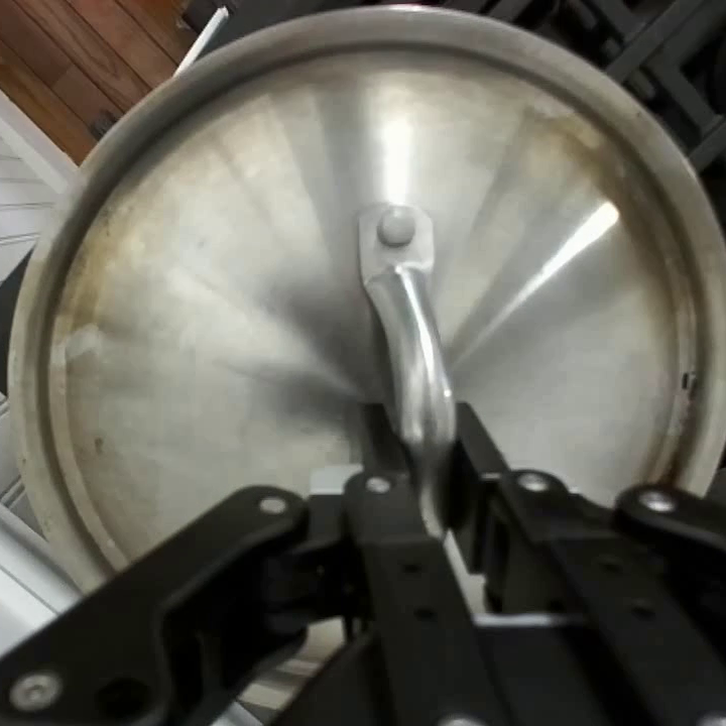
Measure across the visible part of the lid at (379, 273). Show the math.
Real span ~ 17.1 cm
Opposite edges: (13, 331), (714, 221)
Span in pixels = sqrt((714 - 13)**2 + (331 - 221)**2) = 710 px
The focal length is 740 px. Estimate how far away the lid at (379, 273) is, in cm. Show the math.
Distance from the camera = focal length * real span / span in pixels = 740 * 17.1 / 710 = 17.8 cm
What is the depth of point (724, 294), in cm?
17.9
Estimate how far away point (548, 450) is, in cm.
18.3
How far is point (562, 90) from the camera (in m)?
0.17
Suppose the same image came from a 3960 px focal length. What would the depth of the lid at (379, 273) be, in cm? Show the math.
Distance from the camera = focal length * real span / span in pixels = 3960 * 17.1 / 710 = 95.4 cm
